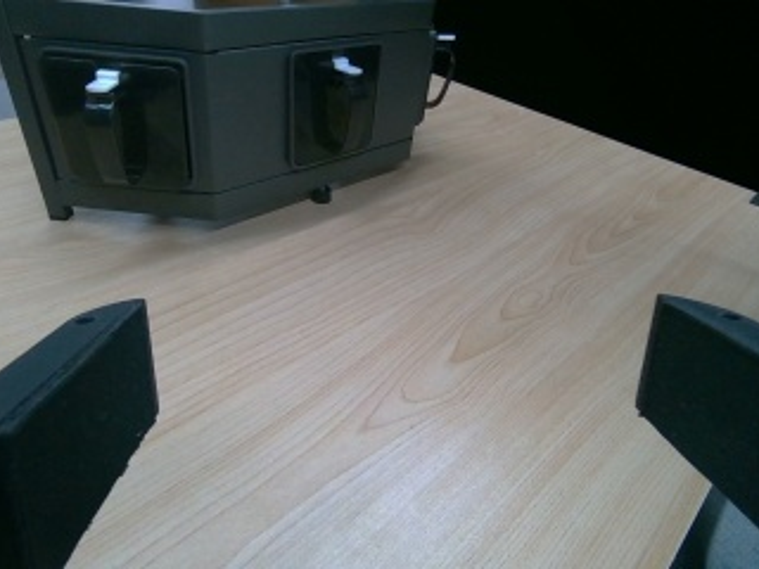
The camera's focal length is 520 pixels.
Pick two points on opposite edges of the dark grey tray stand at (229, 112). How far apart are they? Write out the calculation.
Real size ≈ 29.7 cm
Edges: (17, 112), (423, 112)
Size in pixels = 423 − 17 = 406 px
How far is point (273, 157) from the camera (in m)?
0.358
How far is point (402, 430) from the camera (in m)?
0.241
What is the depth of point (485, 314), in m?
0.321
